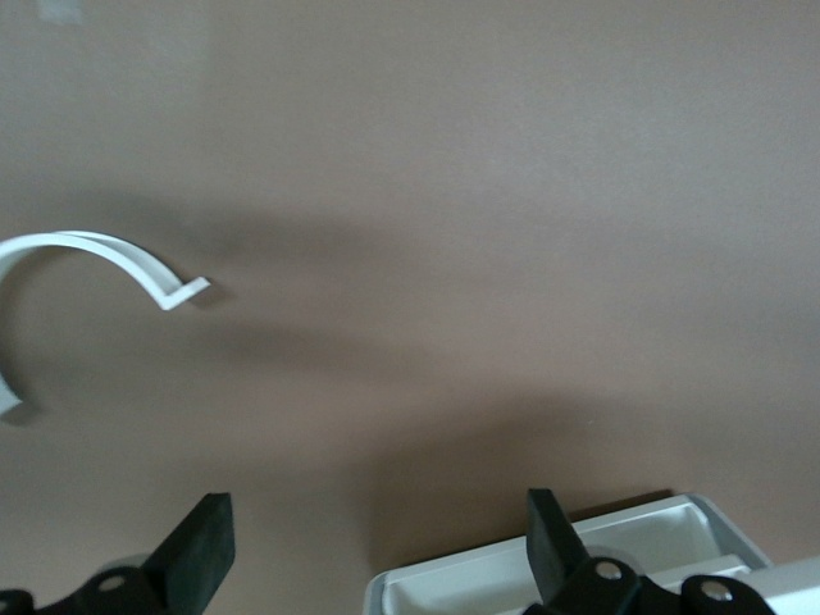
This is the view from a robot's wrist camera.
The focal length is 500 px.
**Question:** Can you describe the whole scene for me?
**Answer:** A smooth, brownish-tan surface fills most of the view, with soft shadows falling across it. A white curved strip with a bent end sits partly out of frame on the left, and a shallow white container with a grey rim is cut off at the bottom right. Black gripper fingers with round metal fasteners come in from the bottom edge.

**Question:** In the wrist image, what vertical offset does the white curved strip seen at 90,245 have from the end effector's pointing axis (millimeters)?
**Answer:** 92 mm up

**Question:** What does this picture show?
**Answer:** Two black gripper fingers reach in over a plain brownish surface, with a white curved piece at the left and a white tray-like container with a grey rim at the lower right.

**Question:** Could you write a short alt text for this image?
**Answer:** Black gripper fingers above a tan surface with a white curved strip and a white container.

**Question:** do i go right to grab the white curved strip seen at 90,245? (Y/N)
**Answer:** N

